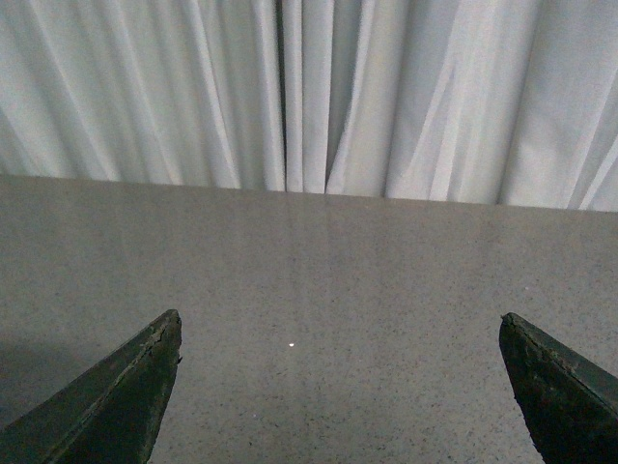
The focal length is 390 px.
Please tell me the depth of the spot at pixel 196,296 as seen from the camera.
Looks like 45.8 cm.
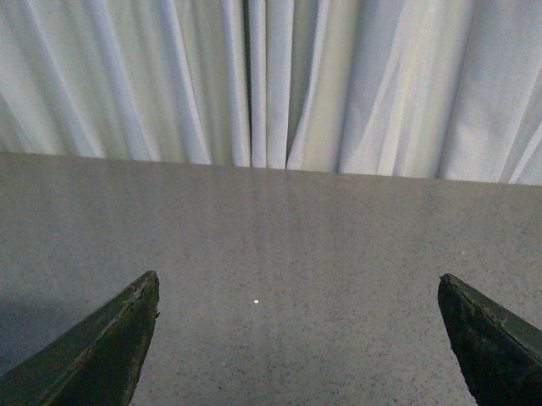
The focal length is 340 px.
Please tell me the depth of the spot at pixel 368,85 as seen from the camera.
Looks like 53.4 cm.
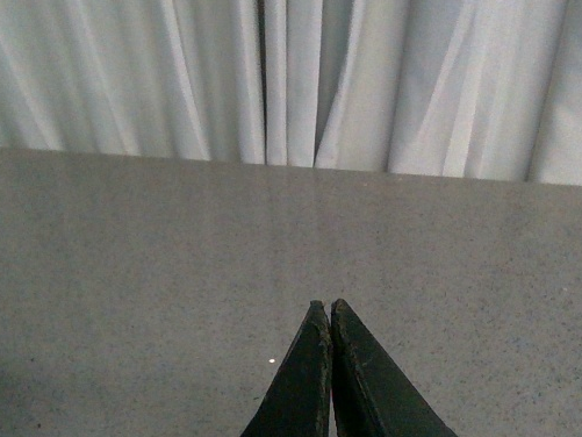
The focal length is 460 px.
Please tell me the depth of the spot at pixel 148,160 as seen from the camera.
Looks like 70.4 cm.
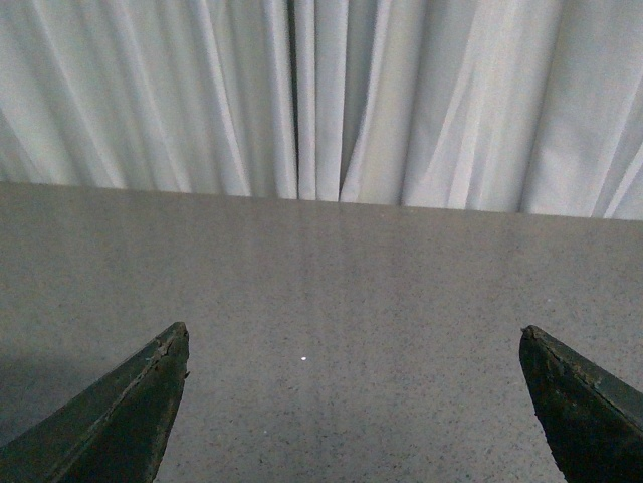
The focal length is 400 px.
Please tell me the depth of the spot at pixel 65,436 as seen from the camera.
Looks like 6.3 cm.
